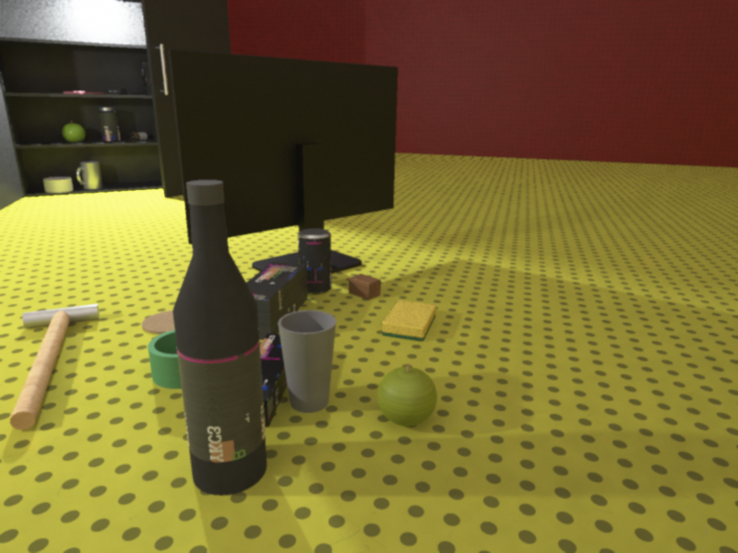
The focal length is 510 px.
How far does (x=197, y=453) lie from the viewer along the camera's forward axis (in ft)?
1.620

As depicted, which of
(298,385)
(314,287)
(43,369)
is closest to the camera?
(298,385)

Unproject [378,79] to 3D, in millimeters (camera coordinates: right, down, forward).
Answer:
(23, -464, 1204)

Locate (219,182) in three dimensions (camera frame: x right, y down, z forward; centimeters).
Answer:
(-13.1, -8.2, 44.5)

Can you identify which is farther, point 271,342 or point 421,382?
point 271,342

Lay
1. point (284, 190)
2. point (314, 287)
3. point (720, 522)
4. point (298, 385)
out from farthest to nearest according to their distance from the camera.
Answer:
point (284, 190)
point (314, 287)
point (298, 385)
point (720, 522)

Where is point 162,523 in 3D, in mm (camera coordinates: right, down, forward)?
(-189, 227, 470)

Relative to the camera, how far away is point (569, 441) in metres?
0.591

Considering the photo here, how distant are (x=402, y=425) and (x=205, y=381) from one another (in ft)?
0.815

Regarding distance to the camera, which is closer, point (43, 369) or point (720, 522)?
point (720, 522)

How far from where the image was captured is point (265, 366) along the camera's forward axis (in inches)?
26.45

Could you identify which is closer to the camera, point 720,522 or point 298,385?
point 720,522

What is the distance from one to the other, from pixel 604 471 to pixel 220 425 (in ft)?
1.319

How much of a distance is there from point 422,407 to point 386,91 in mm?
879

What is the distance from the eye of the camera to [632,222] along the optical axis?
1.696m

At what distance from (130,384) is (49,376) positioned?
0.347 feet

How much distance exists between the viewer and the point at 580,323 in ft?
2.982

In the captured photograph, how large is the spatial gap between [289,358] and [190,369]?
16.5 cm

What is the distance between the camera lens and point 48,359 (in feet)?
2.328

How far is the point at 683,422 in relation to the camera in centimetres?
63.1

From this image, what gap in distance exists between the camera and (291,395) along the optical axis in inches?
25.20

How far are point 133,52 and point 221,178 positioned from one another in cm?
152.1

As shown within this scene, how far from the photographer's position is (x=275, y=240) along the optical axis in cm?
141.7
